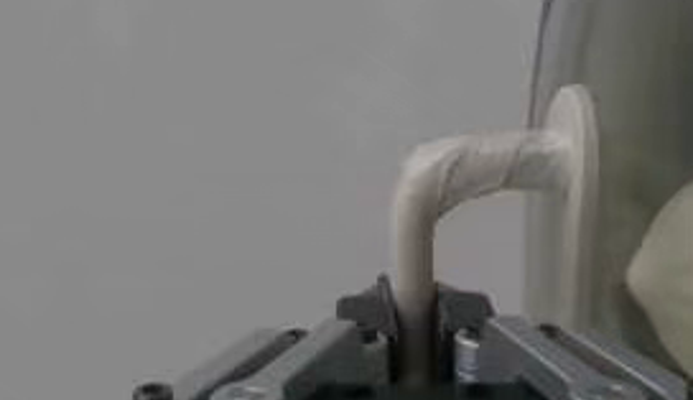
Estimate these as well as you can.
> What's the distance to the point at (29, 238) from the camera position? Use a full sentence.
The camera sees the point at (29, 238) at a depth of 53.2 cm.
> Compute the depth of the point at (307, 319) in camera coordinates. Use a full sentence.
The distance between the lens and the point at (307, 319) is 54.4 cm.
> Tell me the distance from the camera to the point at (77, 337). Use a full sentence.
The z-distance from the camera to the point at (77, 337) is 53.8 cm.
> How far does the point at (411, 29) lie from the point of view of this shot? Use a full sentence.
The z-distance from the camera to the point at (411, 29) is 53.3 cm.
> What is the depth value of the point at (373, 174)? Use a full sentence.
The estimated depth of the point at (373, 174) from the camera is 54.0 cm.
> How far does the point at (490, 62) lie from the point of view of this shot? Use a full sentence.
Measured from the camera, the point at (490, 62) is 53.7 cm away.
